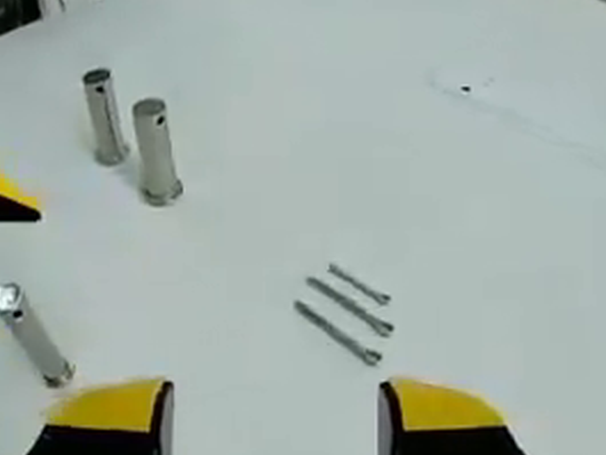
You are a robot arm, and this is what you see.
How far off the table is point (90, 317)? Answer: Its height is 0.0cm.
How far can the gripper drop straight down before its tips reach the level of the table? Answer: I'd estimate 7.6cm.
